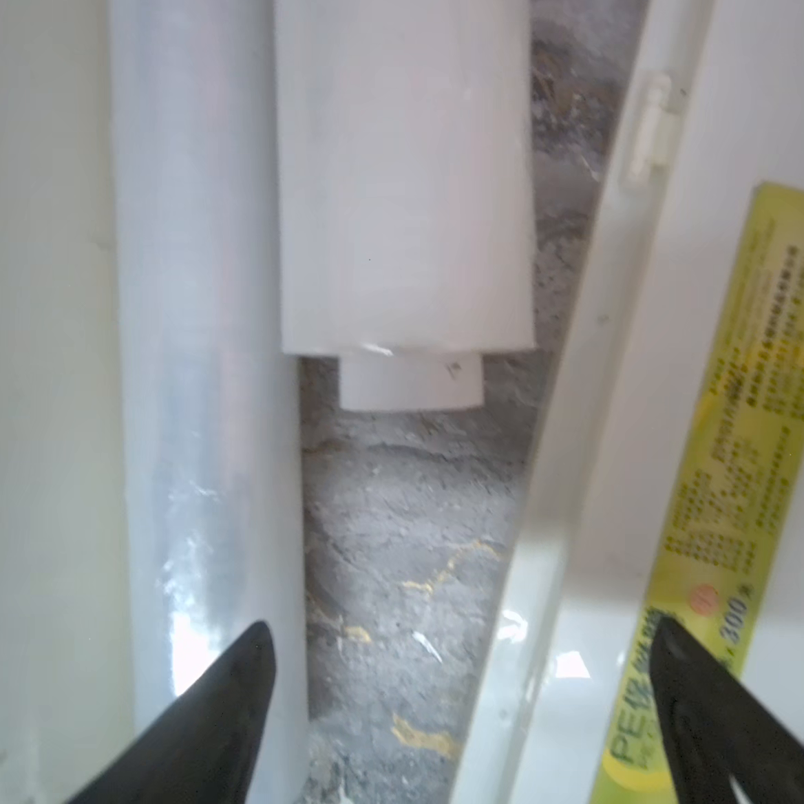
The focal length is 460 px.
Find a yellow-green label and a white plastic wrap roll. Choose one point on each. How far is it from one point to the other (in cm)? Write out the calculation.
Yellow-green label: pixel (802, 237), depth ≈ 12.1 cm
White plastic wrap roll: pixel (403, 59), depth ≈ 11.1 cm
Gap in the image plane ≈ 10.9 cm
Depth gap = 12.1 - 11.1 = 1.0 cm
Total distance = sqrt(gap in the image plane^2 + depth gap^2) = sqrt(10.9^2 + 1.0^2) = 10.9 cm
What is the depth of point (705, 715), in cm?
7.5
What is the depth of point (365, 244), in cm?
11.3
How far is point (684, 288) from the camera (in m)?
0.123
